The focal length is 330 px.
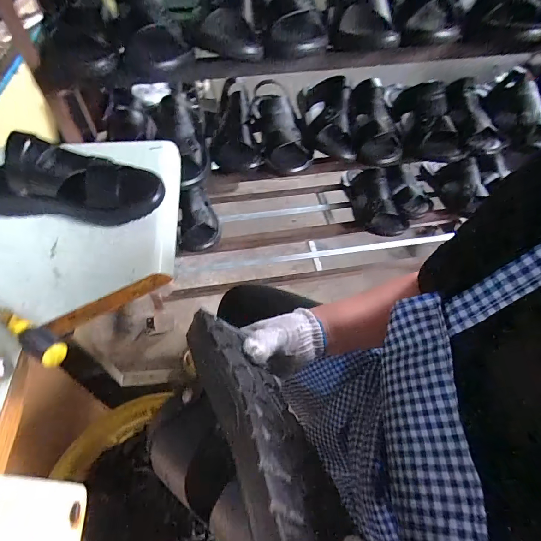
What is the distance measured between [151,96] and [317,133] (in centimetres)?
35.8

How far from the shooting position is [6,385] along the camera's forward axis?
349 mm

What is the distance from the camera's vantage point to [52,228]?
492mm

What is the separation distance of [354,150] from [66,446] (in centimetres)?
95.1

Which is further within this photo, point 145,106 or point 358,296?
point 145,106

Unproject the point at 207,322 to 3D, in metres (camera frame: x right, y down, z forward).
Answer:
(-0.062, 0.051, 0.321)

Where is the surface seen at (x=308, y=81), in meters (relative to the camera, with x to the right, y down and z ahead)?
(0.089, -0.452, 0.812)

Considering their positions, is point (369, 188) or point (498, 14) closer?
point (498, 14)

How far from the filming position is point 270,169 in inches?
28.77

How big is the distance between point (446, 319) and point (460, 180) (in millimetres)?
945

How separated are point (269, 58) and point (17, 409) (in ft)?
1.932

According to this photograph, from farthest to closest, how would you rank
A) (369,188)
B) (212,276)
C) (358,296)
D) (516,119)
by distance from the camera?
(212,276)
(369,188)
(516,119)
(358,296)

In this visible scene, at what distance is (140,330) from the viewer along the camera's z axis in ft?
4.140

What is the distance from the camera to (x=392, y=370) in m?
0.293

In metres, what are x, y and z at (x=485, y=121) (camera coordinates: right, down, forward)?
(0.483, -0.335, 0.772)

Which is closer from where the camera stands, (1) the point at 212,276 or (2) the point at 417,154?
(2) the point at 417,154

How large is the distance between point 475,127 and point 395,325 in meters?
0.694

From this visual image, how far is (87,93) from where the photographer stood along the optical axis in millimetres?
706

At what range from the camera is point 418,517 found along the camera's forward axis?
232 millimetres

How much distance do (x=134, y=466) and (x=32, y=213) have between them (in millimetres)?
654

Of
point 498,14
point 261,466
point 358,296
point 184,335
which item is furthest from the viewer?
point 184,335

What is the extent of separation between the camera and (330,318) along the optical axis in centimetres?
42.2

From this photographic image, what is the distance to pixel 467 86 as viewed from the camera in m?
0.777
